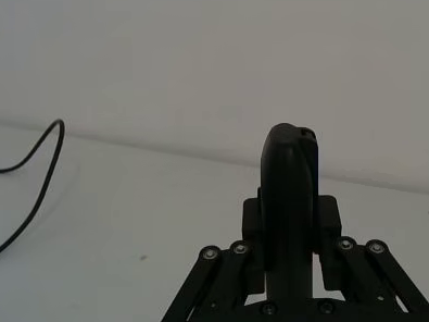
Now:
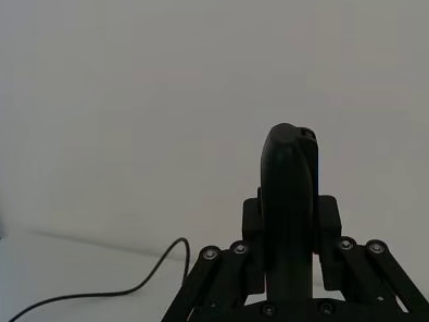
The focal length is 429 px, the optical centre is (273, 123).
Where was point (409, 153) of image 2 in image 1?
[321, 20]
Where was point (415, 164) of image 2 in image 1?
[325, 32]
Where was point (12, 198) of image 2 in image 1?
out of view
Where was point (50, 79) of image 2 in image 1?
out of view
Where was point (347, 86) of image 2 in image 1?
out of view
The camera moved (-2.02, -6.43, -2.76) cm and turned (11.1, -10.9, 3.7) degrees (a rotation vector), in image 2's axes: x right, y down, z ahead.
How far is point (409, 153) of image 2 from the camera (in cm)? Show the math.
Match in image 1: (321, 20)
Lens distortion: small
With the camera's turn undone = (321, 20) rotated by (-11.1, 10.9, -3.7) degrees = (400, 97)
Parallax in y = 97 - 153 = -56 px
Pixels from centre = 97 - 123 = -26 px
Depth = (focal length * move down - pixels from centre * move ahead) / parallax = (429 * (-6.43) - (-26) * (-2.76)) / (-56) = (-2758.47 - 71.76) / (-56) = -2830.23 / (-56) = 50.5 cm
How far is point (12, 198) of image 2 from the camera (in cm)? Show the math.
Match in image 1: out of view, so can't triangulate
Depth by eye: about 81.6 cm
